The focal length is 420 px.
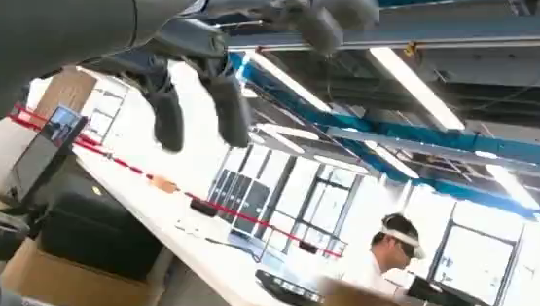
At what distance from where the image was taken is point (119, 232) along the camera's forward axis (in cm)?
73.5

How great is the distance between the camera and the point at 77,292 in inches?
27.90

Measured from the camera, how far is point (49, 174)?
116.4 centimetres

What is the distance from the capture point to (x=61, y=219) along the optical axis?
2.297 ft
